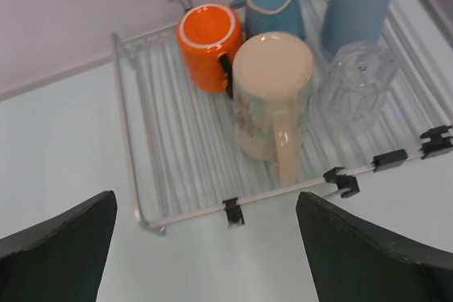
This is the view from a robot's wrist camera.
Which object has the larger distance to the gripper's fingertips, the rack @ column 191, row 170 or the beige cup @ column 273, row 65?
The rack
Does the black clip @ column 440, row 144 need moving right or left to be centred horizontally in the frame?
Left
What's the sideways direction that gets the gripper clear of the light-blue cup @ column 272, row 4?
Left
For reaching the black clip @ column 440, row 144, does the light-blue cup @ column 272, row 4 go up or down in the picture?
Down
